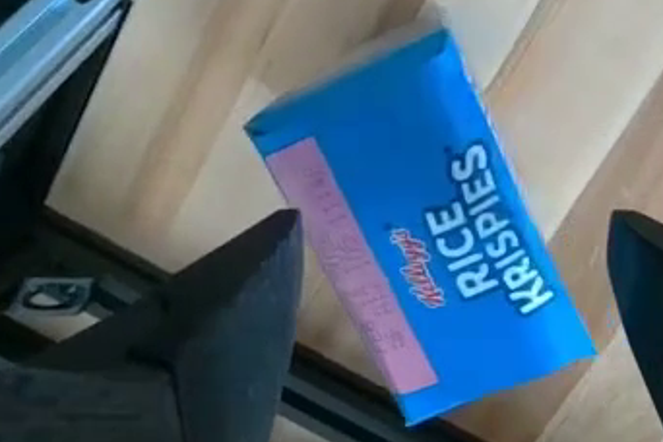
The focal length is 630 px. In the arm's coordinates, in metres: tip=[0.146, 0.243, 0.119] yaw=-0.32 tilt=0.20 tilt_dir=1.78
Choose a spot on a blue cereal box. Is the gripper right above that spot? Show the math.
Blue cereal box: at (378, 148)
Spot straight below the gripper: (461, 227)
Error right in the image: about -0.014 m
Error up in the image: about 0.014 m
Image right, in the arm's axes = (cos(yaw), sin(yaw)) = (cos(-0.32), sin(-0.32)) = (0.949, -0.315)
Image up, in the arm's axes = (-sin(yaw), cos(yaw)) = (0.315, 0.949)
Move = error right * image right + error up * image up = -0.014 * (0.949, -0.315) + 0.014 * (0.315, 0.949) = (-0.009, 0.018) m
Goal = tip + move = (0.146, 0.243) + (-0.009, 0.018) = (0.137, 0.261) m
Distance to move = sqrt((-0.009)^2 + 0.018^2) = 0.02012 m
Lined up (within 0.02 m)? 0.02012 >= 0.02, so no
